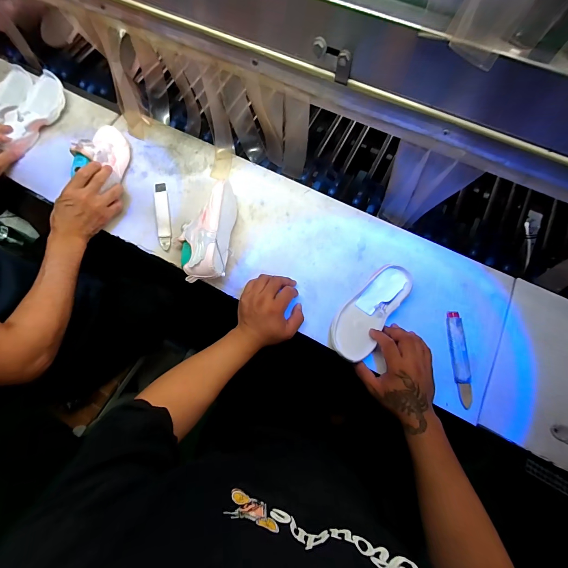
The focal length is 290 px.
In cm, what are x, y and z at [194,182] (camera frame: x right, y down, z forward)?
(-20.1, -22.9, 64.5)

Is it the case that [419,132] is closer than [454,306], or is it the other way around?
[419,132]

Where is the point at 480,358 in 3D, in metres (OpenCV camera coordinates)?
(0.348, 0.133, 0.510)

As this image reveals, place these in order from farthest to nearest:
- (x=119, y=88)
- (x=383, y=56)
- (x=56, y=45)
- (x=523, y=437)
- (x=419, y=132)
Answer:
(x=56, y=45) > (x=383, y=56) > (x=119, y=88) > (x=523, y=437) > (x=419, y=132)

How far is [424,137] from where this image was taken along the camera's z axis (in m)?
0.424

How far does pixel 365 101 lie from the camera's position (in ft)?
1.367

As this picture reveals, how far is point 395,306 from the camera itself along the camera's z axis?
1.712 feet

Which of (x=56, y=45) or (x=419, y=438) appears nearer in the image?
(x=419, y=438)

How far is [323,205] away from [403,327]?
0.298 metres

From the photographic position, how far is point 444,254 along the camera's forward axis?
577mm

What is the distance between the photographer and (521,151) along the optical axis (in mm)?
373

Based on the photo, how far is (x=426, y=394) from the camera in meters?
0.460

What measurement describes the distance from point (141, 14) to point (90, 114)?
34.3cm

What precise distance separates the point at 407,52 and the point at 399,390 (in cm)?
78.6

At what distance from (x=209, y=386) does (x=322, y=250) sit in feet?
1.082

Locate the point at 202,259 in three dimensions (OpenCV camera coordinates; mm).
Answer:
(-148, -44, 518)

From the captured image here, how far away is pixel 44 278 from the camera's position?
489 mm

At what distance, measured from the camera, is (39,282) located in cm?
48.3

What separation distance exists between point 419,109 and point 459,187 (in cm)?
14.4

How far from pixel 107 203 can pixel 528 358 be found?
846 millimetres

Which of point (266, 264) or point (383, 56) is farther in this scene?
point (383, 56)

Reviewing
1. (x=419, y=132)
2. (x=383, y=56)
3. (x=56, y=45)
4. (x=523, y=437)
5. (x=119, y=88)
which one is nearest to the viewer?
(x=419, y=132)

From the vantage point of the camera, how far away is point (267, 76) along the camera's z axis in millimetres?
463
